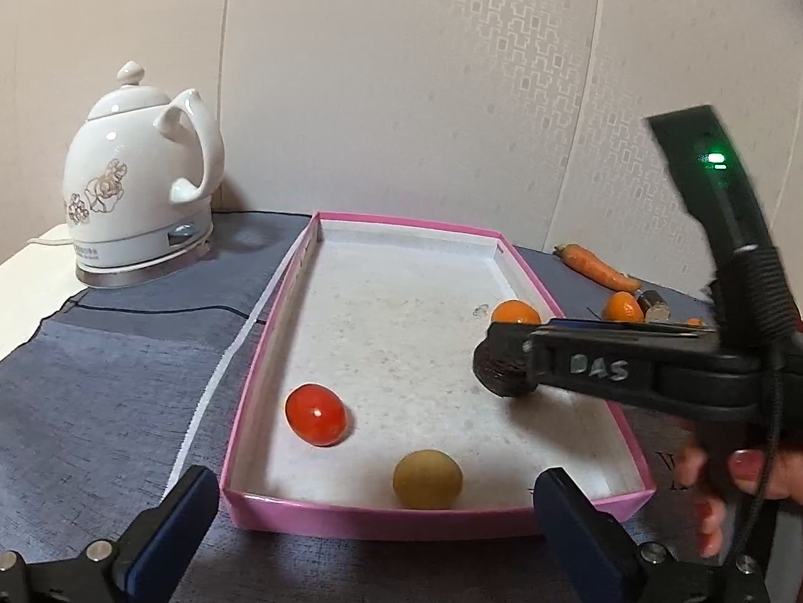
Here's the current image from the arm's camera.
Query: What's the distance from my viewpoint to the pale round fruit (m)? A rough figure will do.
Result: Approximately 0.15m.
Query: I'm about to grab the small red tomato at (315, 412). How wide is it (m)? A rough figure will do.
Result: roughly 0.03m
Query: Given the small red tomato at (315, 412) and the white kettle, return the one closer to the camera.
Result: Closer: the small red tomato
